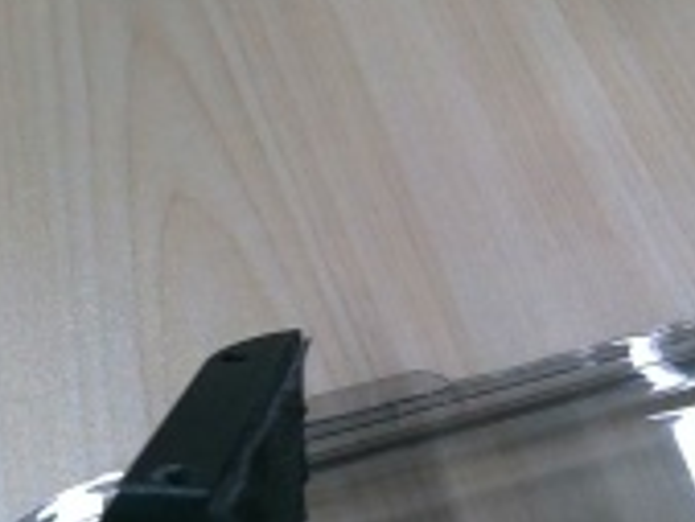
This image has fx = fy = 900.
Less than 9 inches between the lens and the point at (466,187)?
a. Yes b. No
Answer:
a.
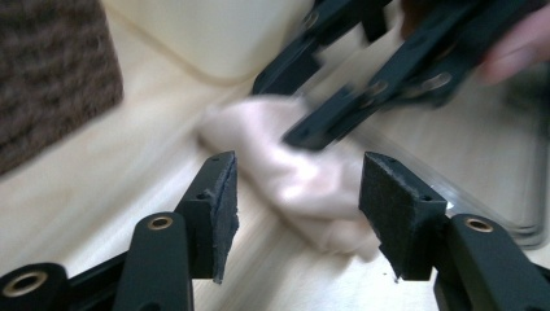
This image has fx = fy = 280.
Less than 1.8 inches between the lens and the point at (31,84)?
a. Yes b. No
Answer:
b.
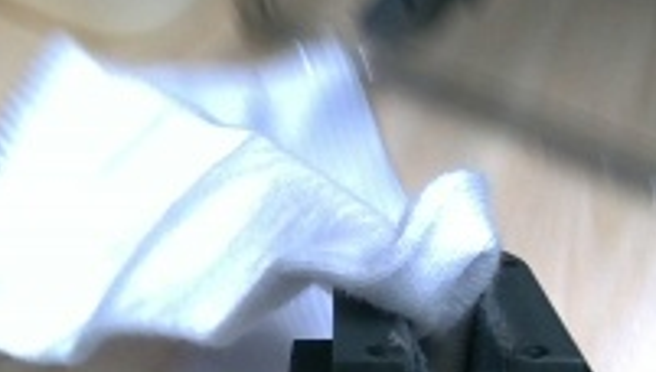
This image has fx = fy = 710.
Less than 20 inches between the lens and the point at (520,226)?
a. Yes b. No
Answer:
a.
